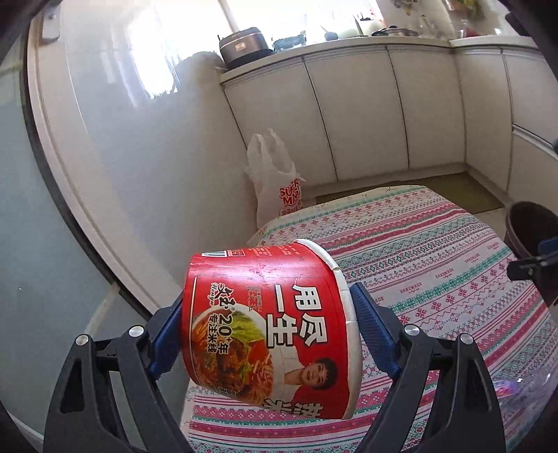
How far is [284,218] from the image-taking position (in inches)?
23.05

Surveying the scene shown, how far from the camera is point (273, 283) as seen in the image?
3.83 inches

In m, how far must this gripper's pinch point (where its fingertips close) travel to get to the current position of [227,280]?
0.042

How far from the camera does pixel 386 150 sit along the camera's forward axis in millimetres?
908

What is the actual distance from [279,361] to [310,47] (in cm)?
104.8

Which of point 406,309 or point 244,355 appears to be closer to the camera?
point 244,355

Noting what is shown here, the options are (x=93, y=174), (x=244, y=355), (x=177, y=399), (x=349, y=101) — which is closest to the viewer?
(x=244, y=355)

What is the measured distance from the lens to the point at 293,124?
36.22 inches

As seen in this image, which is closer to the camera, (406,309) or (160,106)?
(406,309)

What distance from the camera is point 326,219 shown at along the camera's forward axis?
1.686 feet

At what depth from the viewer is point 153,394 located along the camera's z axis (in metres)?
0.040

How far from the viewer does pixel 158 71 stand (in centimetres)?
44.6

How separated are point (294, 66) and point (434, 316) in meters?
1.008

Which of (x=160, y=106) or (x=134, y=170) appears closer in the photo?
(x=134, y=170)

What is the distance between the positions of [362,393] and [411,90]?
1.128 m

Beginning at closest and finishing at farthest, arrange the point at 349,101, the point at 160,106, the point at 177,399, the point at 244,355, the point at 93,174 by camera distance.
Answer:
the point at 244,355 < the point at 93,174 < the point at 177,399 < the point at 160,106 < the point at 349,101

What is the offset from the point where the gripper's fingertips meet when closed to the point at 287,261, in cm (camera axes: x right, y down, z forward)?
(0.7, -1.9, -2.1)

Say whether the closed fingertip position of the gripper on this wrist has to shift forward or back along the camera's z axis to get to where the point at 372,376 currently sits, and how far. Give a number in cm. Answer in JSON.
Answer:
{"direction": "forward", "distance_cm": 7.3}

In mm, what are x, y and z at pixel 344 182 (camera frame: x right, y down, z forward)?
(363, -255, 1069)

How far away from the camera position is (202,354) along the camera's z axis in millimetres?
78

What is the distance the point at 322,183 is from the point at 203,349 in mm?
1088

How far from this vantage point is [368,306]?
0.282 feet

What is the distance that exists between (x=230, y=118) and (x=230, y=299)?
0.989m

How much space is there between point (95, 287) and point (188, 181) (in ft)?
1.402

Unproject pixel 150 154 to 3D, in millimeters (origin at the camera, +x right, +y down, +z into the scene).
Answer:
(-304, -187, 440)

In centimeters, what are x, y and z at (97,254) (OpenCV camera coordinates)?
(-24.3, 3.3, 22.0)

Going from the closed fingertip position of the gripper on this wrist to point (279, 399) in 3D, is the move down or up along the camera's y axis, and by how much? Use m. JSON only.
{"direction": "down", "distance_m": 0.039}
